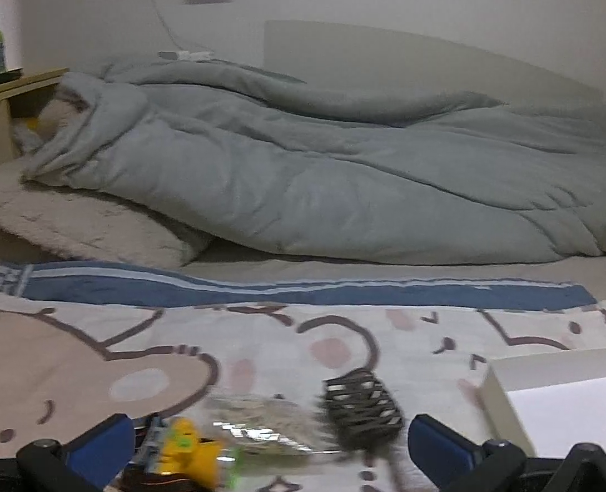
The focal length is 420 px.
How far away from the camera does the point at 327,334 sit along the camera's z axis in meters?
0.48

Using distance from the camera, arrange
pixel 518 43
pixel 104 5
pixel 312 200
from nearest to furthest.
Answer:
1. pixel 312 200
2. pixel 104 5
3. pixel 518 43

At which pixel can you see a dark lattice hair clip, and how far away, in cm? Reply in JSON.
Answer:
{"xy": [361, 405], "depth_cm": 35.3}

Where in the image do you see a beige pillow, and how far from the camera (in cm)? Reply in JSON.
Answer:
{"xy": [61, 222], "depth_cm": 51.9}

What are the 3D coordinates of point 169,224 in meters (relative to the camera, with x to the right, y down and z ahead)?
(-0.211, -0.038, 0.640)

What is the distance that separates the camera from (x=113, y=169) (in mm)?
545

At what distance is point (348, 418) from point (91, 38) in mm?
1171

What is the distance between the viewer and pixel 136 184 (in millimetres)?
567

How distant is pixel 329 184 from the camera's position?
69.6 centimetres

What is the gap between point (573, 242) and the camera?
742mm

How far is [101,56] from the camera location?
3.285ft

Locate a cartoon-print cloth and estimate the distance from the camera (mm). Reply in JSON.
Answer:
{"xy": [61, 361], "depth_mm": 410}

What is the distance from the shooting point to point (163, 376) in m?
0.42

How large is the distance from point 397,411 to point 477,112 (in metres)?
0.90

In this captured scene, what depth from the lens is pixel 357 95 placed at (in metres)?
0.92

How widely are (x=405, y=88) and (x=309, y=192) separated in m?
0.58

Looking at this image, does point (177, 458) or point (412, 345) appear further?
point (412, 345)

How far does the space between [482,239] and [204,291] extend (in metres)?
0.48

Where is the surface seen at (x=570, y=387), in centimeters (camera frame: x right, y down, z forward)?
(34.0, 15.8, 41.9)

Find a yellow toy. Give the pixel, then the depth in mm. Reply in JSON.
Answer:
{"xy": [192, 450], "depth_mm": 295}

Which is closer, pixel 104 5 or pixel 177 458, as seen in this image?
pixel 177 458

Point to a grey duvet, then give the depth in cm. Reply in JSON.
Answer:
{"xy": [328, 166], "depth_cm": 72.9}
